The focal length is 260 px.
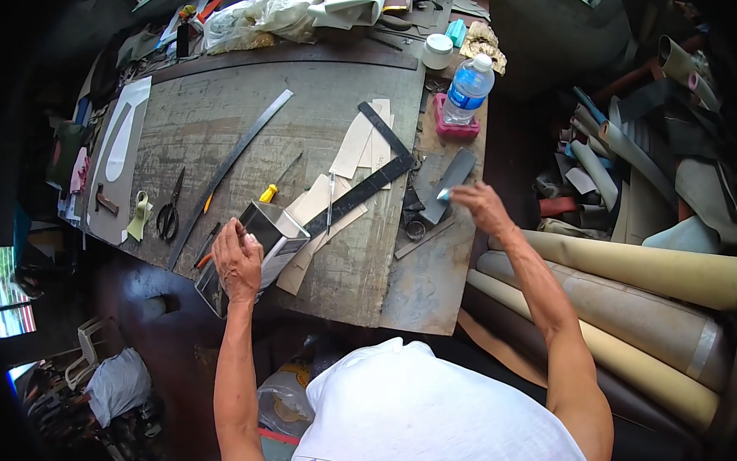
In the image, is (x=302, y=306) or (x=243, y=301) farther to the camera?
(x=302, y=306)

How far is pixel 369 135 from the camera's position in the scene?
1.898ft

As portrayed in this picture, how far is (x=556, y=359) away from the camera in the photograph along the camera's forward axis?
24.2cm

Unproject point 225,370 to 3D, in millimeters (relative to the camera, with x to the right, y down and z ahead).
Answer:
(-225, 211, 308)

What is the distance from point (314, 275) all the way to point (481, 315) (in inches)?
32.68

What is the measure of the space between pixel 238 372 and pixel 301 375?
0.648 meters

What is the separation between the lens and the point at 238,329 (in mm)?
357

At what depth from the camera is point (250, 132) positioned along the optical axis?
59.2cm

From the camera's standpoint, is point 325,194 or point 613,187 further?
point 613,187

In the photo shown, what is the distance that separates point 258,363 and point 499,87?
2.704 meters

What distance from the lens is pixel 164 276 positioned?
1378 mm

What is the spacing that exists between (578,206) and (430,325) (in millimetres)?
822

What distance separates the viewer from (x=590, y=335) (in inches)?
17.09

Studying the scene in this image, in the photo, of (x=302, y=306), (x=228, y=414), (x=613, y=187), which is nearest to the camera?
(x=228, y=414)

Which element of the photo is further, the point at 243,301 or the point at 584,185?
the point at 584,185

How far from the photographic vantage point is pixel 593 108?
70.2cm

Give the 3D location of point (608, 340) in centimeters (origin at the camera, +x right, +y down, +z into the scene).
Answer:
(60.6, 26.9, 38.2)

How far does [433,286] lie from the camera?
1.926 ft

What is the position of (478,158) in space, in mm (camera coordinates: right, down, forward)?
(271, -182, 582)

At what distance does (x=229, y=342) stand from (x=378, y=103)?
59.9 centimetres

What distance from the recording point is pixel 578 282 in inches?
22.83

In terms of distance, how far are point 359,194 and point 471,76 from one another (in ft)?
1.150

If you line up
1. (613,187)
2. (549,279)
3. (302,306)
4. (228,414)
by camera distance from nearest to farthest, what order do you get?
(228,414) < (549,279) < (302,306) < (613,187)
